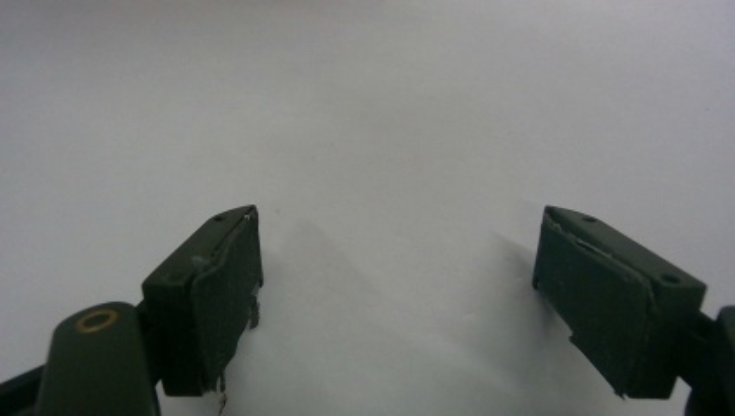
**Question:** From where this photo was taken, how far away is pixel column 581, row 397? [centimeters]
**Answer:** 9.6 centimeters

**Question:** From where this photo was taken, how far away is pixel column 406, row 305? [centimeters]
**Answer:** 10.8 centimeters

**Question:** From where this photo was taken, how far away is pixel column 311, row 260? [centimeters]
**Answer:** 11.3 centimeters

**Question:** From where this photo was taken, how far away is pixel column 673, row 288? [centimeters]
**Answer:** 5.6 centimeters

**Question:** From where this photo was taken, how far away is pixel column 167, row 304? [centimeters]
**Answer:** 6.2 centimeters

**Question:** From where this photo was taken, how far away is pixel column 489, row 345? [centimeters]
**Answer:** 10.3 centimeters

